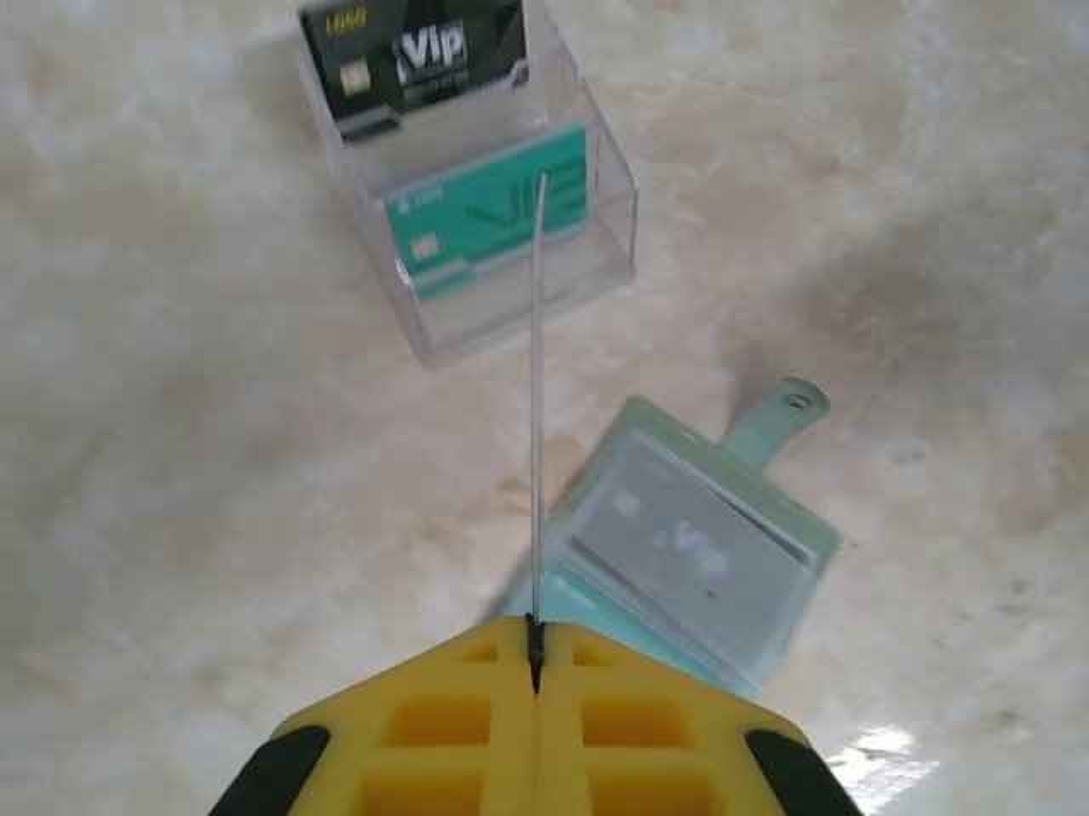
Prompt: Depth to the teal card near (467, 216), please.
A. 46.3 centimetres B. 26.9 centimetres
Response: B

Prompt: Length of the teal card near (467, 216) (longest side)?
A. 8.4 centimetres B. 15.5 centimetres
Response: A

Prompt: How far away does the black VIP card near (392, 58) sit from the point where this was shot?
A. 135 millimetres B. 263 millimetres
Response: B

